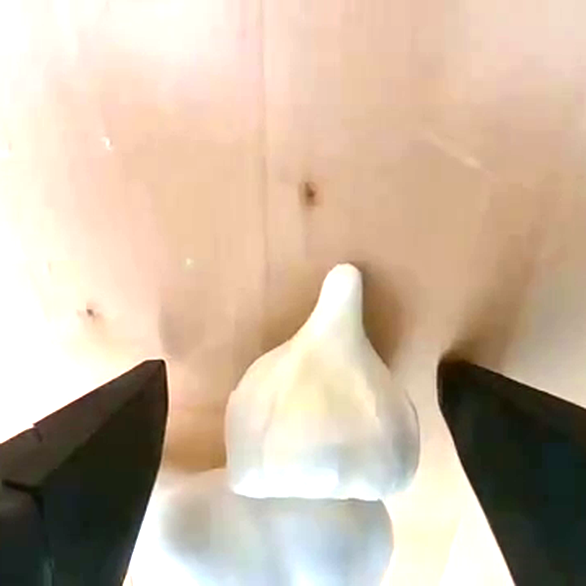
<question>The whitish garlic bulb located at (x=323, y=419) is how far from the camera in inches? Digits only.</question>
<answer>3.4</answer>
